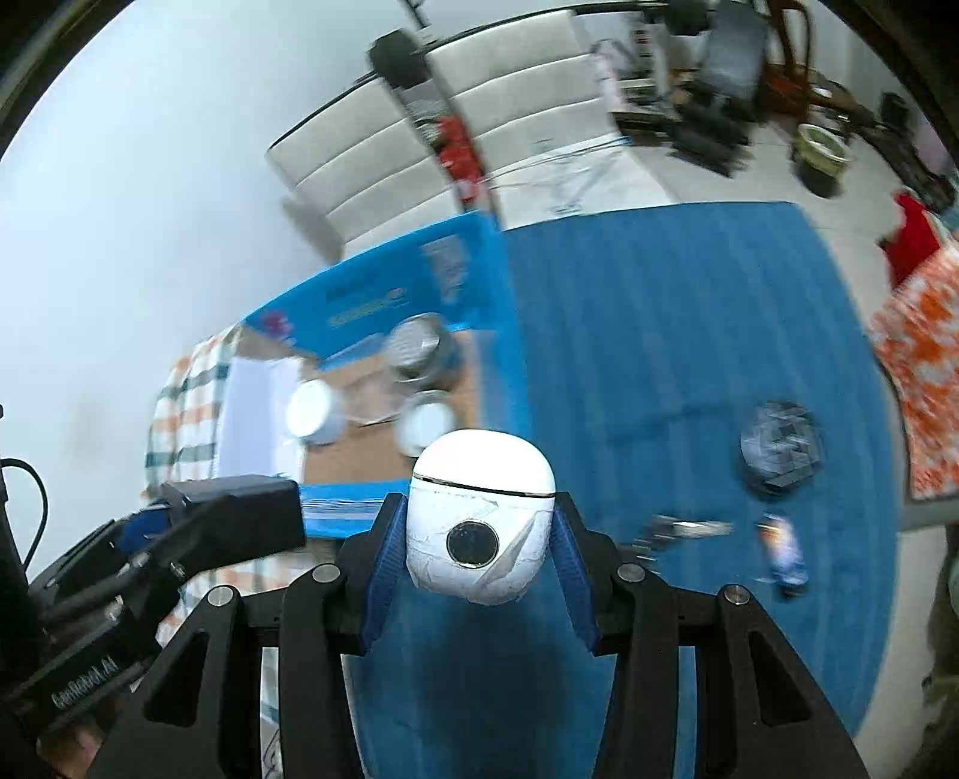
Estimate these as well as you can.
Find the true width of the white rounded case. Answer: About 0.045 m
I want to know how far the round black tin seen at (780, 450) is from the white rounded case seen at (480, 525). Answer: About 0.280 m
Between the white rounded case and the round black tin, which is at greater depth? Answer: The round black tin
